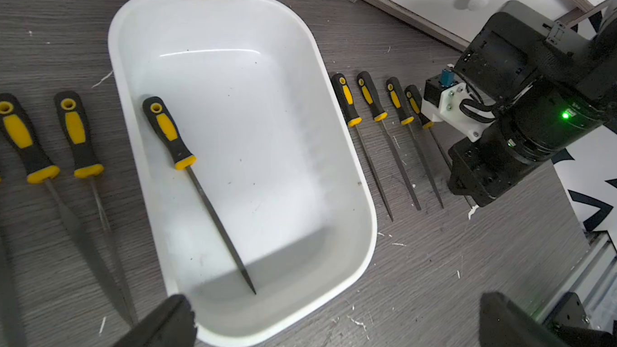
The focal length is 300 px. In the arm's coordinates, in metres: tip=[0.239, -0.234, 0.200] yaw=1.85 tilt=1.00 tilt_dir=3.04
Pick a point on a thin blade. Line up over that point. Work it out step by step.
Thin blade: at (221, 228)
Spot straight below the gripper: (217, 298)
Error right in the picture ≈ -0.004 m
Error up in the picture ≈ 0.049 m
Picture right, in the arm's axes = (cos(yaw), sin(yaw)) = (cos(1.85), sin(1.85)) = (-0.276, 0.961)
Picture up, in the arm's axes = (-sin(yaw), cos(yaw)) = (-0.961, -0.276)
Move = error right × picture right + error up × picture up = -0.004 × (-0.276, 0.961) + 0.049 × (-0.961, -0.276) = (-0.046, -0.017) m
Target = tip + move = (0.239, -0.234) + (-0.046, -0.017) = (0.193, -0.251) m
Distance to move = √((-0.046)² + (-0.017)²) = 0.049 m
Lined up to begin with (within 0.02 m)? 0.049 ≥ 0.02, so no
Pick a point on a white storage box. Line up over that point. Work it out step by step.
White storage box: at (221, 52)
Spot straight below the gripper: (217, 298)
Error right in the picture ≈ -0.027 m
Error up in the picture ≈ 0.207 m
Picture right, in the arm's axes = (cos(yaw), sin(yaw)) = (cos(1.85), sin(1.85)) = (-0.276, 0.961)
Picture up, in the arm's axes = (-sin(yaw), cos(yaw)) = (-0.961, -0.276)
Move = error right × picture right + error up × picture up = -0.027 × (-0.276, 0.961) + 0.207 × (-0.961, -0.276) = (-0.191, -0.083) m
Target = tip + move = (0.239, -0.234) + (-0.191, -0.083) = (0.048, -0.317) m
Distance to move = √((-0.191)² + (-0.083)²) = 0.208 m
Lined up to begin with (within 0.02 m)? 0.208 ≥ 0.02, so no
